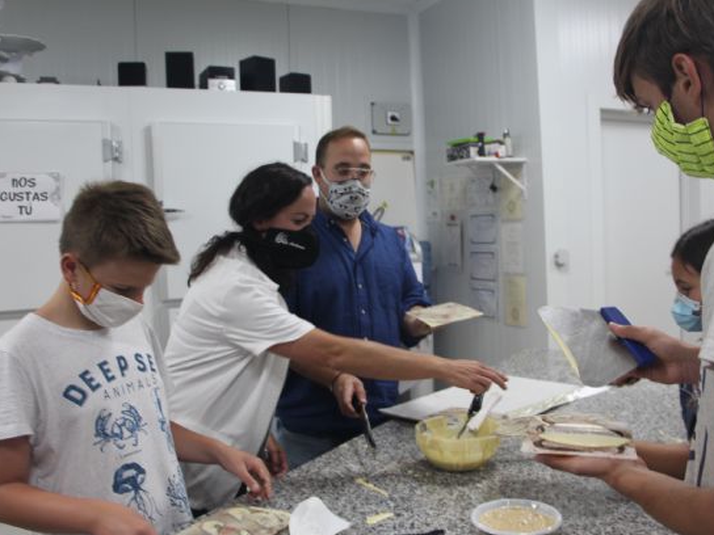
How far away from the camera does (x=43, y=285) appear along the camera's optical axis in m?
2.65

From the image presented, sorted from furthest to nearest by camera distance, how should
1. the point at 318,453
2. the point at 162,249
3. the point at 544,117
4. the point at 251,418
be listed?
the point at 544,117, the point at 318,453, the point at 251,418, the point at 162,249

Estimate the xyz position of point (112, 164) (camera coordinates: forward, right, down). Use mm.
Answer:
(2769, -1076, -453)

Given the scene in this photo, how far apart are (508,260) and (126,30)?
2.51 metres

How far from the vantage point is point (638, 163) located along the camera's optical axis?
3649mm

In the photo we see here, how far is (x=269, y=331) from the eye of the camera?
4.73ft

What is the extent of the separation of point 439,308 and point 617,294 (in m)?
2.07

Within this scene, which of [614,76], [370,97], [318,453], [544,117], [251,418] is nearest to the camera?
[614,76]

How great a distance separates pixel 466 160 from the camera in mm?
3329

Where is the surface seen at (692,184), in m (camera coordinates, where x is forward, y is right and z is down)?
(3.73, 2.04, -0.51)

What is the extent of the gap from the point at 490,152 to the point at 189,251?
1.67 meters

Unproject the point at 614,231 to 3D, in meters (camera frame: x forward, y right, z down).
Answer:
(3.60, 1.51, -0.21)

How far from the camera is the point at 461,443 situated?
52.9 inches

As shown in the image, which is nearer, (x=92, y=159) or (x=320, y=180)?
(x=320, y=180)

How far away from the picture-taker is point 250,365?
153cm

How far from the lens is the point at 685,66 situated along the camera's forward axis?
2.33 ft

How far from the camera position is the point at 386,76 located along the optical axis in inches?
164

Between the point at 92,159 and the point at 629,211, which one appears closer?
the point at 92,159

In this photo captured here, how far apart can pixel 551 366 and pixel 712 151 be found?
1.71 meters

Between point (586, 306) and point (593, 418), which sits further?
point (586, 306)

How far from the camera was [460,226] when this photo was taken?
13.0 ft

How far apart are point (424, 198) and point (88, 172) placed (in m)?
2.29

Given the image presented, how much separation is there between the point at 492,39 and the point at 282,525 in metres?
3.14
